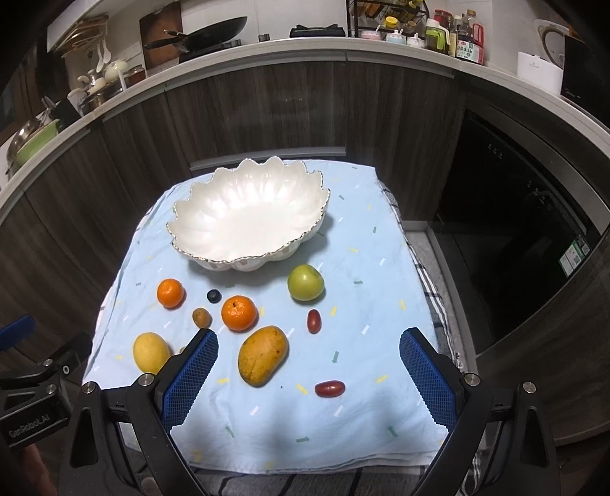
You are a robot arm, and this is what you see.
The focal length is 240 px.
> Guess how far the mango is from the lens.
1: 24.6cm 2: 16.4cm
1
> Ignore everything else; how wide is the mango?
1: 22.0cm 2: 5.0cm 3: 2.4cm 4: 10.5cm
2
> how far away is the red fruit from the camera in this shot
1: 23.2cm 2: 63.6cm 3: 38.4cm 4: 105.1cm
1
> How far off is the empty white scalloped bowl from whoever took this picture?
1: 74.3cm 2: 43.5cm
2
